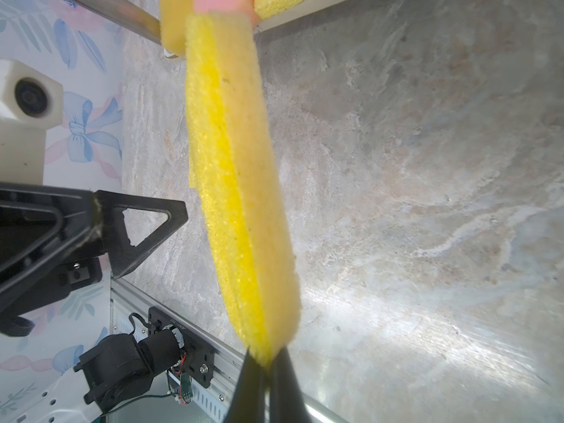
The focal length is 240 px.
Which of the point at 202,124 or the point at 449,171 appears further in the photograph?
the point at 449,171

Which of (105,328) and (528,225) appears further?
(105,328)

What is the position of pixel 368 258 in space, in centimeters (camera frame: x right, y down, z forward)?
(9.0, 4.7, 25.8)

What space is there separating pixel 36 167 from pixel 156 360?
0.357m

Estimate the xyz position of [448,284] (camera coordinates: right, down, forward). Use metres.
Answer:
(0.148, 0.061, 0.222)

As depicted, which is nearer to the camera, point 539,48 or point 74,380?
point 539,48

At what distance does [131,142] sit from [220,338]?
44.3 cm

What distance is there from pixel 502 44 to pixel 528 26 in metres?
0.016

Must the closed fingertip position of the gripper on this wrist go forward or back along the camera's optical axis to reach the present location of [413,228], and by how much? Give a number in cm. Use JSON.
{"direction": "forward", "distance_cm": 14.1}

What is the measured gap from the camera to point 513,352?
0.661 feet

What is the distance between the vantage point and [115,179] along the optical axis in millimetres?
591

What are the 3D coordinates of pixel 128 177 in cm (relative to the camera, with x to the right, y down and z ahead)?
(-36.2, -7.5, 53.6)

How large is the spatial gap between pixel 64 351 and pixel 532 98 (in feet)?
2.933

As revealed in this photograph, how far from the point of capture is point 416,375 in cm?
23.8

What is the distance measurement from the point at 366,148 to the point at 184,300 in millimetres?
394

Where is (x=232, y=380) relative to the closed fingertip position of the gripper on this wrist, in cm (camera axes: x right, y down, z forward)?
(-7.5, 20.6, 28.6)

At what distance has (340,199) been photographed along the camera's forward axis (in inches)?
10.67

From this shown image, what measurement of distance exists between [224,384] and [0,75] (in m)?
0.433

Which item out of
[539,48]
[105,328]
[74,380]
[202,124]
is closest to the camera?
[202,124]

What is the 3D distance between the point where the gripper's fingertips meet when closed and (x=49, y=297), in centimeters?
13.9

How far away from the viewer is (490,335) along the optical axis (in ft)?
0.684

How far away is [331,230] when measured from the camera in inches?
10.95

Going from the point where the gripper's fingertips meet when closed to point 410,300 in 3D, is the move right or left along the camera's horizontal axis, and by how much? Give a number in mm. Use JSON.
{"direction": "right", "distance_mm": 131}

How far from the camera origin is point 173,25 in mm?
273

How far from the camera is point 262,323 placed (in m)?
0.073

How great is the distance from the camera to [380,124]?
9.69 inches

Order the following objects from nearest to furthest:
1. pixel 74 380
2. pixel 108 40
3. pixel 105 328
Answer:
pixel 74 380 < pixel 108 40 < pixel 105 328
